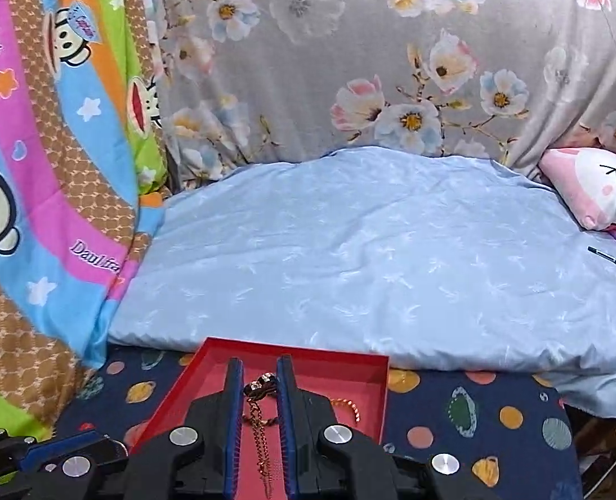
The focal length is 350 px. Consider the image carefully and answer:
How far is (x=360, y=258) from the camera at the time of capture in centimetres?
62.4

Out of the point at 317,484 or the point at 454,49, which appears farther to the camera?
the point at 454,49

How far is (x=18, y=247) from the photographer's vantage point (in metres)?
0.448

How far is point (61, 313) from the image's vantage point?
0.452 metres

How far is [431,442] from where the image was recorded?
0.323 metres

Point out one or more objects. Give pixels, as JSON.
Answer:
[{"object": "gold chain", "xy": [258, 426]}]

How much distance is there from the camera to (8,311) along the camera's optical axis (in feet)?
1.253

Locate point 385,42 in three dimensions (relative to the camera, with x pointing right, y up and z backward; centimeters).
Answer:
(24.4, 60.8, -87.6)

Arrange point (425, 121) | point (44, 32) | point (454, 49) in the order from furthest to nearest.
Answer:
point (425, 121) > point (454, 49) > point (44, 32)

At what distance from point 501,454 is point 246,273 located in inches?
19.17

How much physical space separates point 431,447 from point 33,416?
1.672ft

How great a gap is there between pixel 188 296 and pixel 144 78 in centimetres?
73.5

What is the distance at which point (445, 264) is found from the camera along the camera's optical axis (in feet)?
1.944

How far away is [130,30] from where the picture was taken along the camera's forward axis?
0.793m

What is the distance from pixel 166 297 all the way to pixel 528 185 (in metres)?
1.051

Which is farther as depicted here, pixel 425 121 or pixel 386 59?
pixel 425 121

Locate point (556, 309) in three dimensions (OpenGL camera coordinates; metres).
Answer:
(0.404, -0.081, -0.452)

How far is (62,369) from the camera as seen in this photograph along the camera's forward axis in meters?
0.399
